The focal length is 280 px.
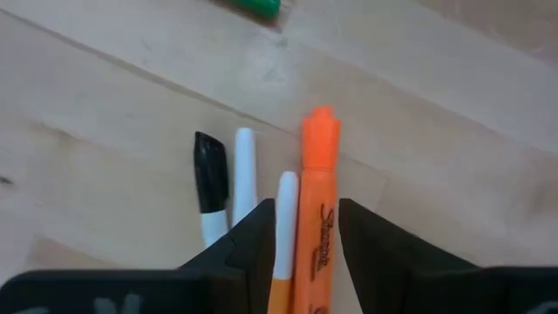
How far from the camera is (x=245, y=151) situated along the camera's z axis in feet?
0.448

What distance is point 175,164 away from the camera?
0.142 meters

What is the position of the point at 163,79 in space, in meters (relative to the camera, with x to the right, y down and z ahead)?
(-0.058, -0.039, 0.141)

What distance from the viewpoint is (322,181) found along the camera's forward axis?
128 mm

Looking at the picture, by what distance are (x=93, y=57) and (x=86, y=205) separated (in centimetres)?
7.4

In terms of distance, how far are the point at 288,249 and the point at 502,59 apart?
148mm

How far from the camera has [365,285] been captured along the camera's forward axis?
0.081 metres

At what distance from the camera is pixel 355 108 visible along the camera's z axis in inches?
5.71

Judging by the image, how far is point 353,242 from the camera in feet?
0.290

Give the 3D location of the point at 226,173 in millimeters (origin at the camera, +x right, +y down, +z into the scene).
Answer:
(-25, 8, 137)

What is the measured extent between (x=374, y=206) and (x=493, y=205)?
6.4 centimetres

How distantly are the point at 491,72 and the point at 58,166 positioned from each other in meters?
0.227

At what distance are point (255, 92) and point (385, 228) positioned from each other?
93 mm

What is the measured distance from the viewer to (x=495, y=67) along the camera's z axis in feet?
0.485

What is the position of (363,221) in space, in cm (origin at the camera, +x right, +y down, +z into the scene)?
(2.5, 1.9, 8.3)

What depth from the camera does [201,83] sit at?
0.142 meters

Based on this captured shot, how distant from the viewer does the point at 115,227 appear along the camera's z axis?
0.463 feet

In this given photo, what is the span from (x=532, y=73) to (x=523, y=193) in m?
0.064
